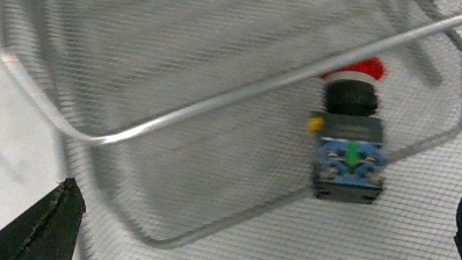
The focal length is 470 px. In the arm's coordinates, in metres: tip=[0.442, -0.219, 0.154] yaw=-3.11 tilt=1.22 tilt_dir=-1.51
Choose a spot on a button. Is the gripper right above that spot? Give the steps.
Button: pixel (351, 142)
Spot straight below the gripper: below the picture
Offset right in the picture ≈ 0.058 m
Offset up in the picture ≈ 0.103 m
Picture right, in the arm's axes = (cos(yaw), sin(yaw)) = (cos(-3.11), sin(-3.11)) = (-1.000, -0.032)
Picture up, in the arm's axes = (-sin(yaw), cos(yaw)) = (0.032, -1.000)
Move = offset right × picture right + offset up × picture up = 0.058 × (-1.000, -0.032) + 0.103 × (0.032, -1.000) = (-0.055, -0.105) m
Goal = tip + move = (0.442, -0.219) + (-0.055, -0.105) = (0.387, -0.324) m
Distance to move = √((-0.055)² + (-0.105)²) = 0.119 m
Lined up (within 0.02 m)? 0.119 ≥ 0.02, so no
